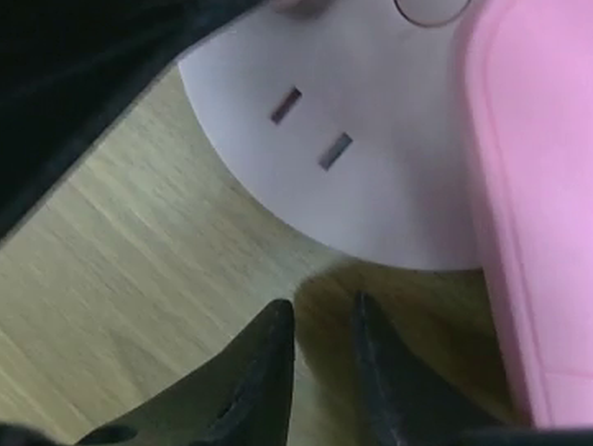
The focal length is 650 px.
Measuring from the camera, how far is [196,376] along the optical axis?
9.9cm

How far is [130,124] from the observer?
0.162m

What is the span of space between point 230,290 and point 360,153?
5.4cm

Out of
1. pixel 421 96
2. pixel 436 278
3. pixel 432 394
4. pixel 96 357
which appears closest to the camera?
pixel 432 394

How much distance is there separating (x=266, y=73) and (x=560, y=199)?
6.8cm

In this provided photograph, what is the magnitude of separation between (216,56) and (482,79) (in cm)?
6.8

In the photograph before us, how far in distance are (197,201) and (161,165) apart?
1.3 cm

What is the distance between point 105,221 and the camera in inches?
6.60

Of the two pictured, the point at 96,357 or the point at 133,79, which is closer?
the point at 133,79

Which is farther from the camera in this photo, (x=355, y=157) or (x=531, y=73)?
(x=355, y=157)

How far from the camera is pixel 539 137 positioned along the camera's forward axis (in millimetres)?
70

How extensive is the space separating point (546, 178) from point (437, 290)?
73mm

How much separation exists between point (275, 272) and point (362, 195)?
3.7 cm

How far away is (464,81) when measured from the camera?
2.87 inches

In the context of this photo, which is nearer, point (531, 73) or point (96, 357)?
point (531, 73)

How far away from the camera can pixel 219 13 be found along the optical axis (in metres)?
0.072

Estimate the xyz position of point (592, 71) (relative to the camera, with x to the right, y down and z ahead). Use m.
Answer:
(0.032, -0.016, 0.068)

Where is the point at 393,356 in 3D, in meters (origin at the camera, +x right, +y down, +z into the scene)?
(0.016, 0.022, 0.104)

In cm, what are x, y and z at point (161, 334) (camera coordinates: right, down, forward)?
(-3.4, 2.8, 16.6)

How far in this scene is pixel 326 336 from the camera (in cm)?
15.2

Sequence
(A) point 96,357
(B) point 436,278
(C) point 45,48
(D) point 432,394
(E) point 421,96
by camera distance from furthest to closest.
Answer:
(A) point 96,357 > (B) point 436,278 > (E) point 421,96 > (D) point 432,394 > (C) point 45,48

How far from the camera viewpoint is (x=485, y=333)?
0.140 m

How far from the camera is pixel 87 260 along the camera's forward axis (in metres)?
0.171
